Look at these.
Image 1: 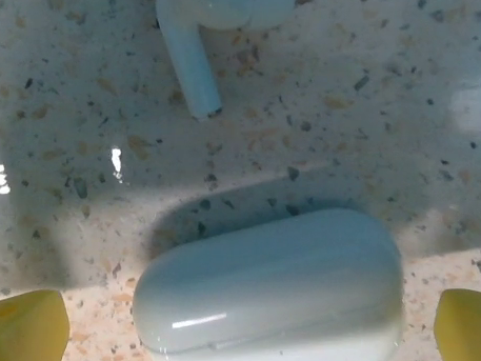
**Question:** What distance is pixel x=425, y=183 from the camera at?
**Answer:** 9.3 centimeters

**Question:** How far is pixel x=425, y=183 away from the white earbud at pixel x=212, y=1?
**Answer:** 6.3 centimeters

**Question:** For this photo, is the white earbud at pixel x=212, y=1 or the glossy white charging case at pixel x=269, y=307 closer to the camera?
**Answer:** The white earbud

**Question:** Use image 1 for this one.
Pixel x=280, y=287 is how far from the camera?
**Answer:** 8.5 centimeters

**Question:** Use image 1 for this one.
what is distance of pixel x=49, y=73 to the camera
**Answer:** 7.6 centimeters

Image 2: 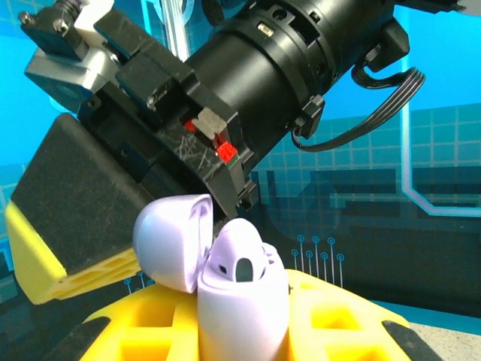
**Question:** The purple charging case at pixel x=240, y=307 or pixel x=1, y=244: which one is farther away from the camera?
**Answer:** Pixel x=1, y=244

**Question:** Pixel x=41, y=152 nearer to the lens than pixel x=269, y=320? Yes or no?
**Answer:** No

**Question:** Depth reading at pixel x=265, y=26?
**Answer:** 11.6 centimeters

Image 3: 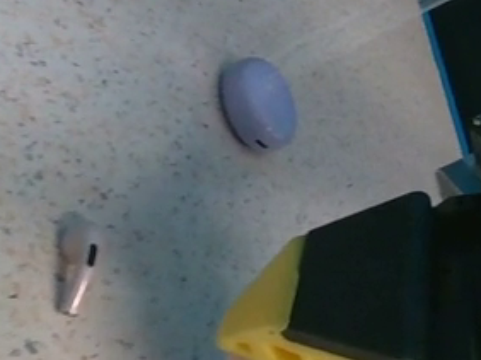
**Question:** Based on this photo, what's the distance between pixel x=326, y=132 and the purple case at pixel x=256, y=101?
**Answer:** 11.6 centimeters

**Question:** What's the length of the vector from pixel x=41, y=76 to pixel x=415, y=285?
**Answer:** 15.0 centimeters

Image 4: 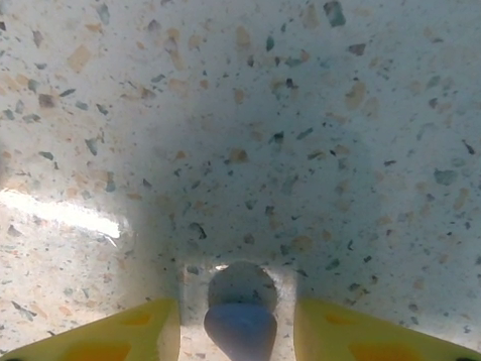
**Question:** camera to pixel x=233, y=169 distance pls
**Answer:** 8.3 centimeters

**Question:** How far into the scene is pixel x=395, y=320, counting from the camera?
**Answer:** 9.6 centimeters

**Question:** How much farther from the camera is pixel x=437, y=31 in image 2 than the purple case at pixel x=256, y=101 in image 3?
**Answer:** 17.2 centimeters

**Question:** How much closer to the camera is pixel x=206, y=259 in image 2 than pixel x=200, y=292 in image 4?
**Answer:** 2.2 centimeters

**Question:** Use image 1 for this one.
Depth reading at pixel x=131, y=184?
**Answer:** 8.9 centimeters

